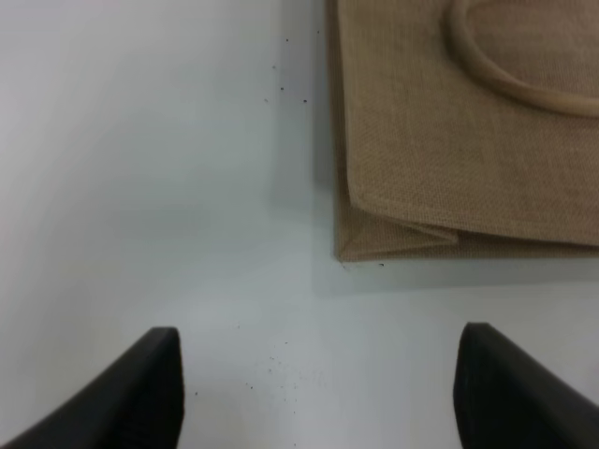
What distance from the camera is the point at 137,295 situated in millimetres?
382

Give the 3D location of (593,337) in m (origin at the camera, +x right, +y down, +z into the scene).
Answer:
(0.195, 0.076, 0.378)

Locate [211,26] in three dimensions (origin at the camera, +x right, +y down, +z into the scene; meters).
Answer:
(-0.080, -0.180, 0.529)

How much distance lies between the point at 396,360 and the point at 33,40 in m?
0.415

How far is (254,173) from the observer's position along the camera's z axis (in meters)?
0.440

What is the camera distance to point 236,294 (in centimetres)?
38.5

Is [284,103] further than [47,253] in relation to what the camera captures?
Yes

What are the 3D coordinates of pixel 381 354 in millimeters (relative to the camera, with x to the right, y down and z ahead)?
(54, 85, 366)

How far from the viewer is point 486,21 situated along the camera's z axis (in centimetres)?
48.4

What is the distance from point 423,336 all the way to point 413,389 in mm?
36

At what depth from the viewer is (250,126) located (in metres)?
0.466

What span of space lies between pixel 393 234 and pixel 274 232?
8.6 centimetres

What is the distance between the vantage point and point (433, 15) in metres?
0.478

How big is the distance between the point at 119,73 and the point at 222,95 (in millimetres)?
92

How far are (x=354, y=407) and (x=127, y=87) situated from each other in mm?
319

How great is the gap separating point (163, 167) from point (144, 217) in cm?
4.6

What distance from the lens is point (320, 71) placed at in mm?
502

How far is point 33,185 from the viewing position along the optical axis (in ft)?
1.400

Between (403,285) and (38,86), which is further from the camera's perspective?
(38,86)

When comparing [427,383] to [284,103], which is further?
[284,103]

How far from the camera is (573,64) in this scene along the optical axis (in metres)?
0.460
